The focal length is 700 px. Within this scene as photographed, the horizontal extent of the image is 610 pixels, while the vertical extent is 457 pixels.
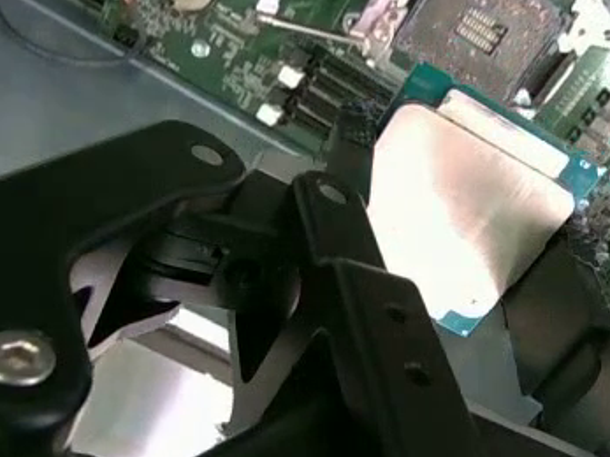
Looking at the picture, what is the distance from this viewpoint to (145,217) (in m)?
0.09

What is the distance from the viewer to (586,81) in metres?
0.29

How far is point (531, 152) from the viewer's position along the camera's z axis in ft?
0.44

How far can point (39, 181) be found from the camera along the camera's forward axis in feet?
0.29

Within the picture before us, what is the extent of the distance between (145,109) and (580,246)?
0.21 metres

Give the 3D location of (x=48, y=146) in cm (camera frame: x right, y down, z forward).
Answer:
(-8.9, -2.8, 25.8)

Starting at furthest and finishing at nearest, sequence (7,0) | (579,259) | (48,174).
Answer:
(7,0)
(579,259)
(48,174)

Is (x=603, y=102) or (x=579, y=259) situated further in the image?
(x=603, y=102)

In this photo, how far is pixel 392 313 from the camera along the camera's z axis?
0.283ft

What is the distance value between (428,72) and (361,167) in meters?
0.02

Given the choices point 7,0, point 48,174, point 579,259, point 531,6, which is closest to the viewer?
point 48,174

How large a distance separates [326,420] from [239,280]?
0.04m

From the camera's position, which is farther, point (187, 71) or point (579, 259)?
point (187, 71)

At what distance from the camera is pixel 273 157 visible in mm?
126

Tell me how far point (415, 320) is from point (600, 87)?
0.25 meters

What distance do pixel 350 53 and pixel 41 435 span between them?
0.27m

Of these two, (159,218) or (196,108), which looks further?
(196,108)

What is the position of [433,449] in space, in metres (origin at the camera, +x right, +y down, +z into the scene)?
(0.013, 0.022, 0.067)

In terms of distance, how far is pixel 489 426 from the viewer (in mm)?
82

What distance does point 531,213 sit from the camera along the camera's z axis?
0.14 meters

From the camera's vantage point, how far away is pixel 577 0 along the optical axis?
0.28 m

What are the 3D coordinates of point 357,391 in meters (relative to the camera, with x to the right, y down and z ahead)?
(0.006, 0.018, 0.075)

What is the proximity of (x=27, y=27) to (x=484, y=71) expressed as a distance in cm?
19.1
